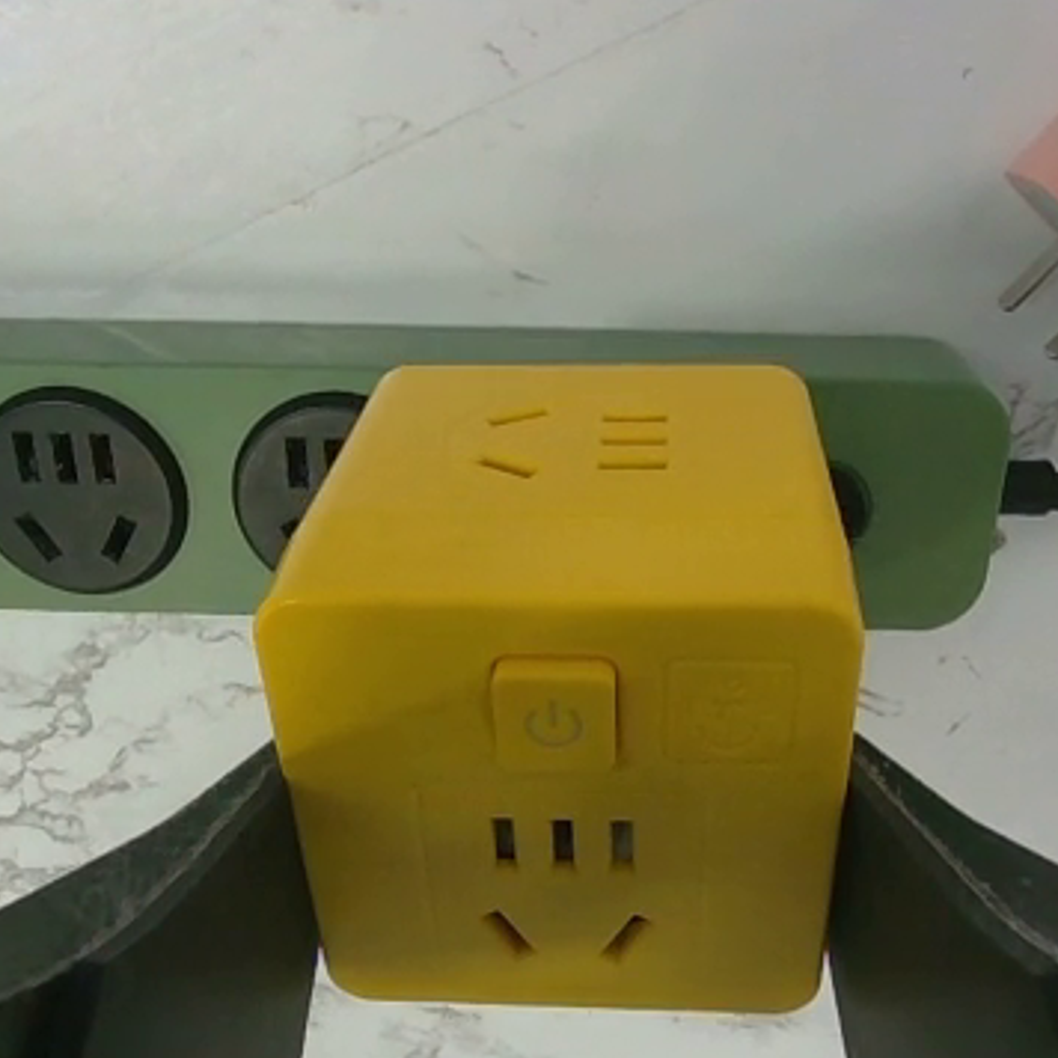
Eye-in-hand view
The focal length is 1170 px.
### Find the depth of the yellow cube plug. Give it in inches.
4.3 inches

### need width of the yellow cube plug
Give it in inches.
2.3 inches

